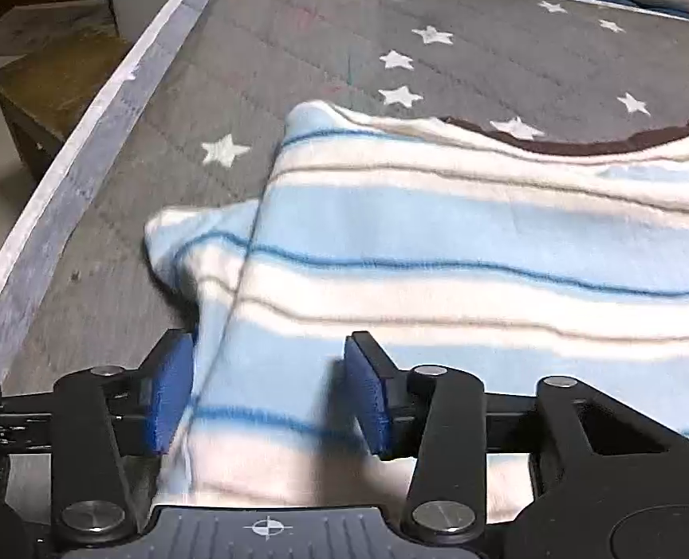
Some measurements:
The grey star-printed bed cover at pixel (352, 37) sits 37.2cm from the camera.
The spot at pixel (668, 322) sits 18.6cm from the camera.
The spot at pixel (17, 202) sits 123.2cm from the camera.
The spot at pixel (238, 258) sits 19.3cm from the camera.
The spot at pixel (506, 193) sits 20.8cm from the camera.
The spot at pixel (158, 236) sits 21.5cm from the camera.
The estimated depth of the spot at pixel (392, 209) from the camera is 19.9cm.
